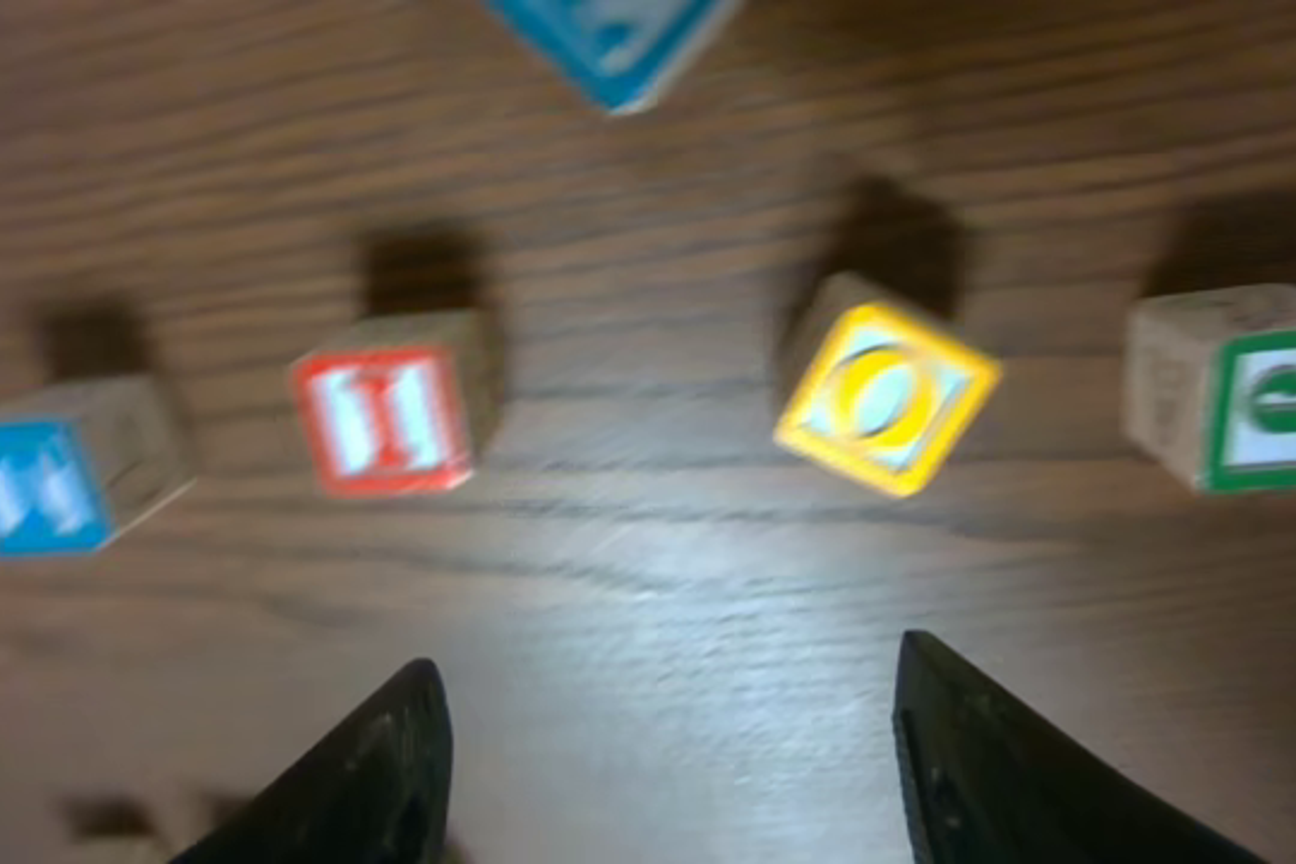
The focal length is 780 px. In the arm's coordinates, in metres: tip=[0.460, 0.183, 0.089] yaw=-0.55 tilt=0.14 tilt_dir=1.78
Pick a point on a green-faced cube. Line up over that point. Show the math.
Green-faced cube: pixel (1263, 361)
Going straight down, the gripper lands at: (692, 453)
Error right in the image ≈ 0.100 m
Error up in the image ≈ 0.033 m
Image right, in the arm's axes = (cos(yaw), sin(yaw)) = (cos(-0.55), sin(-0.55)) = (0.853, -0.523)
Image up, in the arm's axes = (-sin(yaw), cos(yaw)) = (0.523, 0.853)
Move = error right · image right + error up · image up = 0.100 · (0.853, -0.523) + 0.033 · (0.523, 0.853) = (0.103, -0.024) m
New position = tip + move = (0.460, 0.183) + (0.103, -0.024) = (0.563, 0.159) m
Distance to move = √(0.103² + (-0.024)²) = 0.106 m
Lined up to begin with (within 0.02 m)? 0.106 ≥ 0.02, so no
